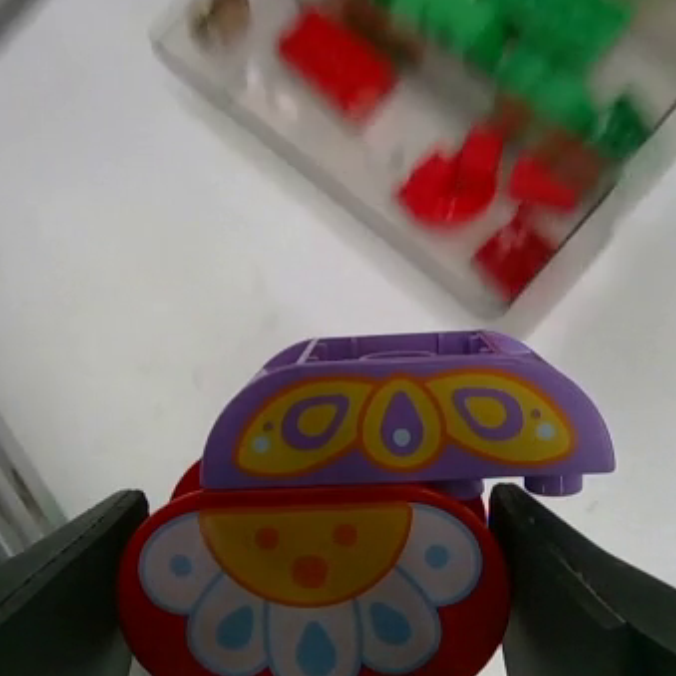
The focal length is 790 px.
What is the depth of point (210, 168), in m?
0.449
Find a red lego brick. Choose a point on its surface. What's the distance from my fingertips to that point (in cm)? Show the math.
Where the fingertips would meet: pixel (319, 504), depth ≈ 14.9 cm
Red lego brick: pixel (336, 62), depth ≈ 40.9 cm
Ahead = object depth - fingertip depth = 40.9 - 14.9 = 26.0 cm
Right of the fingertips ≈ -0.1 cm
Down from the fingertips ≈ -19.6 cm
Total distance = √(ahead² + right² + down²) = √(26.0² + (-0.1)² + (-19.6)²) = 32.6 cm
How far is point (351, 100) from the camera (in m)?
0.404
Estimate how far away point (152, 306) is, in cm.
44.7
